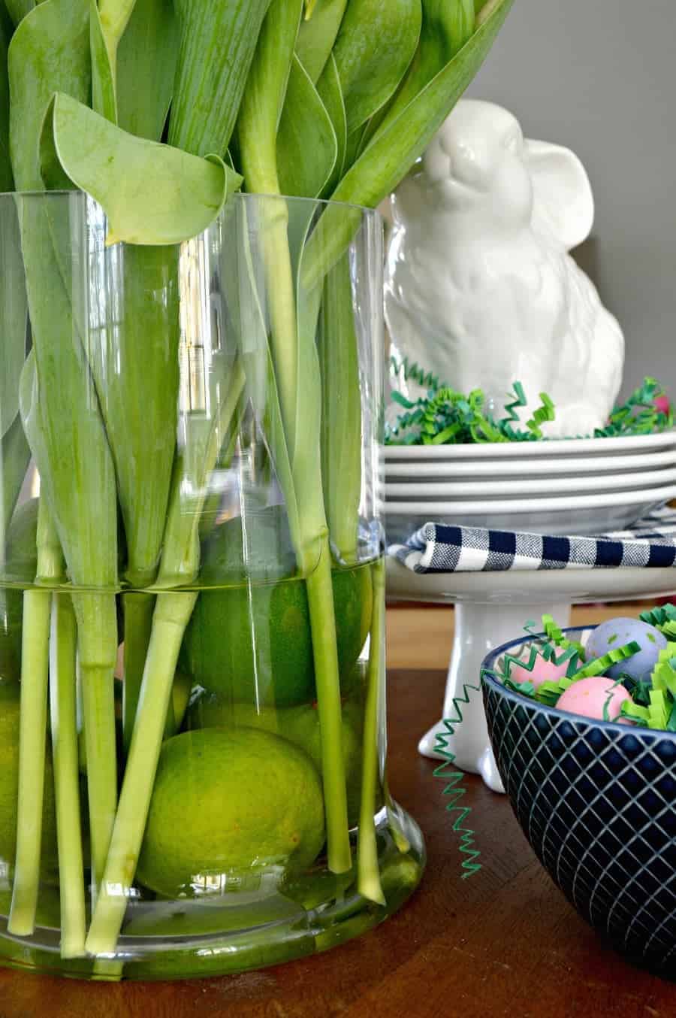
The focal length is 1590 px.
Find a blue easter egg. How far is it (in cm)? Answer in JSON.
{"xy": [623, 636], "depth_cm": 57.5}
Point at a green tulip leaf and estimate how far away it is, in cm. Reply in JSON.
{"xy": [137, 177], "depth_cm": 49.5}
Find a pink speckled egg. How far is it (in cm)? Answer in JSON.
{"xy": [594, 698], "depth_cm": 54.2}
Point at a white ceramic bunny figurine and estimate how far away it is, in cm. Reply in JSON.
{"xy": [501, 271], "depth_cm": 83.7}
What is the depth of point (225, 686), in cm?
56.1
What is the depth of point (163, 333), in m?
0.536
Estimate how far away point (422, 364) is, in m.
0.849
